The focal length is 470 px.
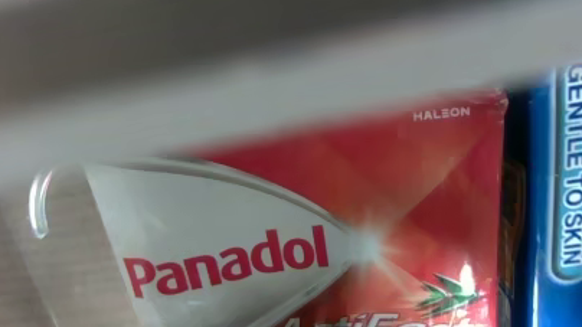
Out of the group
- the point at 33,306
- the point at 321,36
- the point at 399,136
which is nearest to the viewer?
the point at 399,136

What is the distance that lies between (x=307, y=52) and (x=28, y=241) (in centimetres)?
8.8

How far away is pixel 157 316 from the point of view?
91 mm

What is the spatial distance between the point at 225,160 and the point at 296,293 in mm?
28

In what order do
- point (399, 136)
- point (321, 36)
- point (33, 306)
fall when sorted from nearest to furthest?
point (399, 136), point (321, 36), point (33, 306)

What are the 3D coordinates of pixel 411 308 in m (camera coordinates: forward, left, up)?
(0.088, -0.023, -0.028)

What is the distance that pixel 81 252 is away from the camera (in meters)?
0.125

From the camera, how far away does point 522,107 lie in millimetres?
79

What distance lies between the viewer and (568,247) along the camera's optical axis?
0.081m

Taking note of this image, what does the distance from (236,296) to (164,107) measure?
0.050m

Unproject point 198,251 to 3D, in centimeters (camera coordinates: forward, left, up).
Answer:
(8.7, 1.7, -1.6)

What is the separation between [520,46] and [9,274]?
0.142 metres

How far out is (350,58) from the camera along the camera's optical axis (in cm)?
10.8

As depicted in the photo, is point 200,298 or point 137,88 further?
point 137,88

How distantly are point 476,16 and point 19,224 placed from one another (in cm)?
12.4

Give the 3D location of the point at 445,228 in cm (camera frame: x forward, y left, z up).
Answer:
(8.5, -2.9, -1.2)

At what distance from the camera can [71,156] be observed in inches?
4.65

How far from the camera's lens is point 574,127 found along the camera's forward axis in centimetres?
7.5

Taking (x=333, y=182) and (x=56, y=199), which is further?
(x=56, y=199)

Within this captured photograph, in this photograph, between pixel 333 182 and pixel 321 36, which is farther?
pixel 321 36

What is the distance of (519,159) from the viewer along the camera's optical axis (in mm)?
82

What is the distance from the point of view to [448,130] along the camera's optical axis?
0.082m
